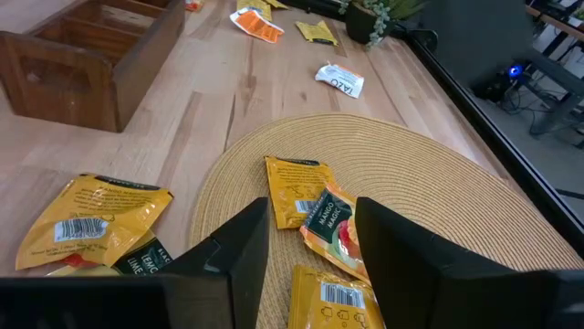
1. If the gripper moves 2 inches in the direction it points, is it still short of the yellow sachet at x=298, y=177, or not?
Yes
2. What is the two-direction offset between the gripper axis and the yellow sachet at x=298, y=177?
0.1 inches to the left, then 1.8 inches down
